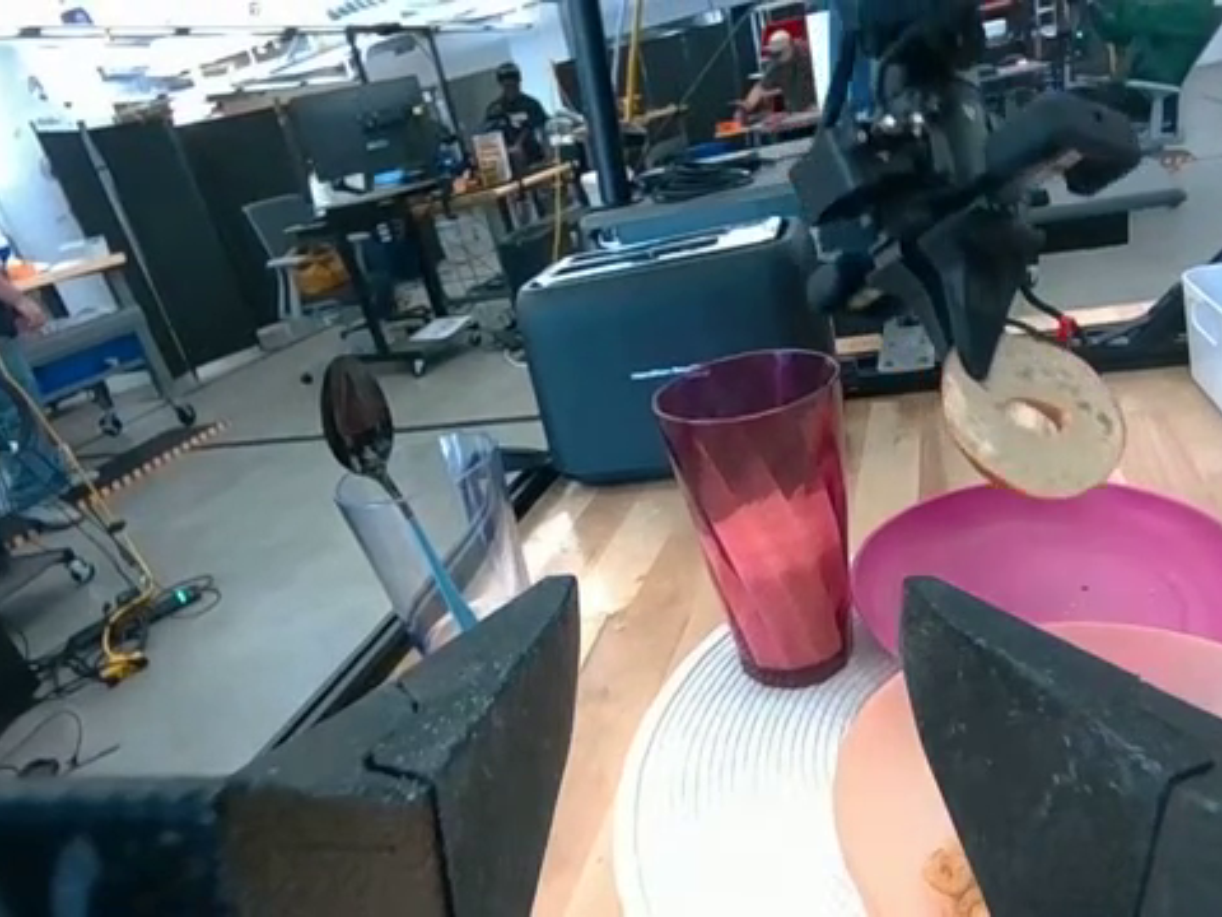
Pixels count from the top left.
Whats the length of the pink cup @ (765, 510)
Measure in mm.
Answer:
~170mm
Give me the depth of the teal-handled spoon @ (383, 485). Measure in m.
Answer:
~0.416m
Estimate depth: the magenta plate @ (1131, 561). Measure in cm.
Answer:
~44.5cm
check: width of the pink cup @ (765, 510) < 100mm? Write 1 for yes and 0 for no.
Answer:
1
